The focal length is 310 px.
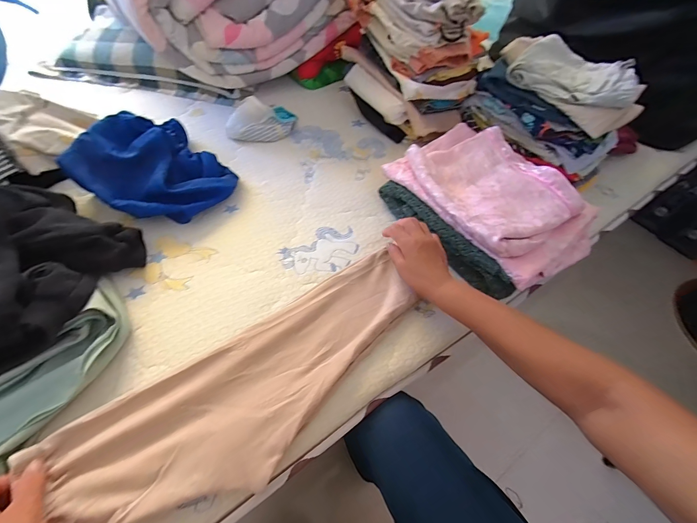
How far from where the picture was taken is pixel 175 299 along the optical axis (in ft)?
1.555

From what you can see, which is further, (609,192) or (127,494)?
(609,192)

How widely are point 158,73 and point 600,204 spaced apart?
43.33 inches

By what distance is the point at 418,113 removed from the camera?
26.36 inches

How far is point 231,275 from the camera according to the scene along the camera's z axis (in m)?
0.505

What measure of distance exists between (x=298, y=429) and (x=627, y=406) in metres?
0.339

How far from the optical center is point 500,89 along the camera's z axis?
635 millimetres

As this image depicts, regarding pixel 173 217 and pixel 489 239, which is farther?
pixel 173 217

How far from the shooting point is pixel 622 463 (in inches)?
11.50

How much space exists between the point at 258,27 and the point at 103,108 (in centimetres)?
41.0

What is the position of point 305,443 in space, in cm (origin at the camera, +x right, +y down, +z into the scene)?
(-5.2, 22.0, 37.3)

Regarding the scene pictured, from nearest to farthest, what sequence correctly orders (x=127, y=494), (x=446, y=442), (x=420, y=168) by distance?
(x=127, y=494) < (x=446, y=442) < (x=420, y=168)

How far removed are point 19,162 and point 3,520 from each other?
564mm

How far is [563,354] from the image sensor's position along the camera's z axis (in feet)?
1.100

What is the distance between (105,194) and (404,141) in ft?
1.976

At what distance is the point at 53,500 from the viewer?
0.305m

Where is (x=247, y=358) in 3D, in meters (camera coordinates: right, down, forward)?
(-0.133, 0.128, 0.409)

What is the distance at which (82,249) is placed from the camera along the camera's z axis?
0.449 m

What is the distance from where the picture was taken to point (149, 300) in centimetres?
47.0

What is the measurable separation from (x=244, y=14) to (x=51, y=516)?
909mm

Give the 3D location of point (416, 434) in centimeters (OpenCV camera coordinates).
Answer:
(8.8, 22.6, 40.4)

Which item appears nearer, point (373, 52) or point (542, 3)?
point (373, 52)

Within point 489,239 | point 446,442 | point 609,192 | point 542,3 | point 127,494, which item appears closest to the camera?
point 127,494
